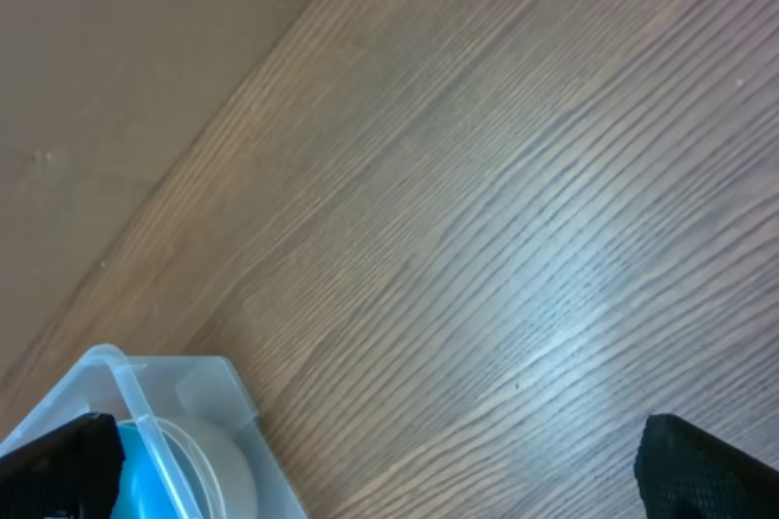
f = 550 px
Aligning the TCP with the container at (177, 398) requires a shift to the left.
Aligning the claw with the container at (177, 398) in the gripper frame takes 17.2 centimetres left and 24.8 centimetres down.
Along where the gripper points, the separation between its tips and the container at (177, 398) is 30.5 centimetres.
